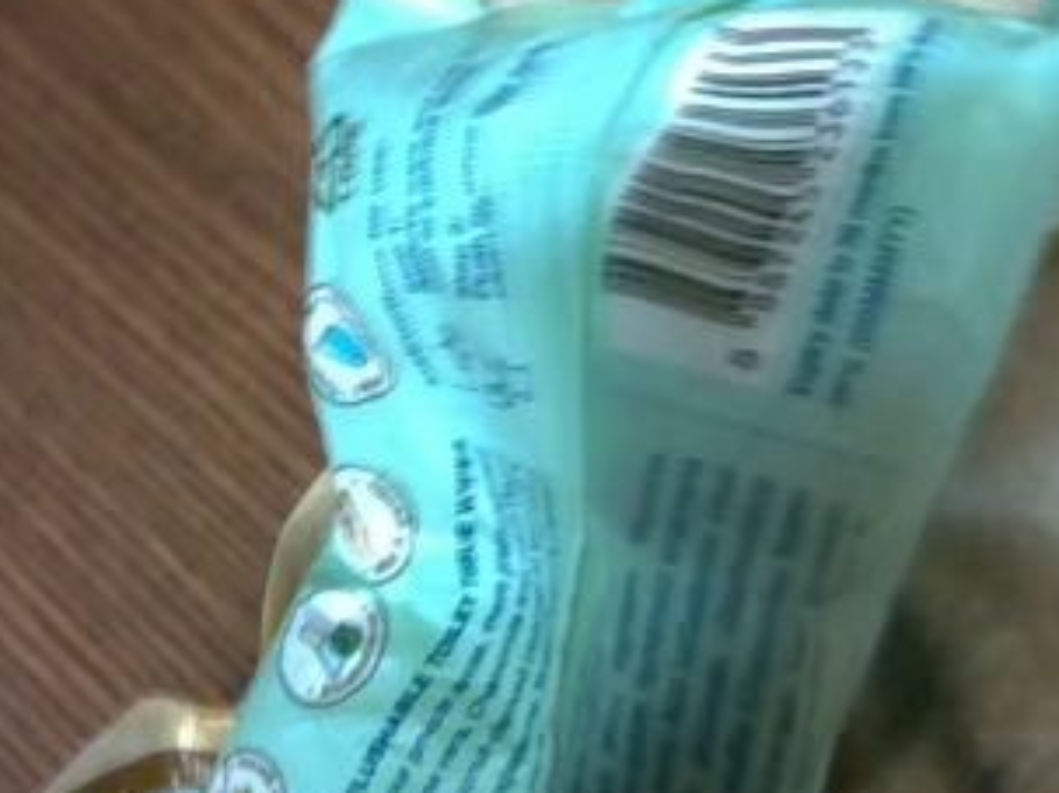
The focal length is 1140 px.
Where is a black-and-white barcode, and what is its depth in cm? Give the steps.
Pixel: (721, 200)
Endpoints: (667, 349), (795, 17)
Size in the image = √((795 - 667)² + (349 - 17)²) = 356 px
Physical size ≈ 2.6 cm
Depth = focal length · physical size / size in the image = 1140 · 2.6 / 356 = 8.3 cm
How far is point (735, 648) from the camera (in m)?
0.08
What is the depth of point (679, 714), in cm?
8.0
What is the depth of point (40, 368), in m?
0.16
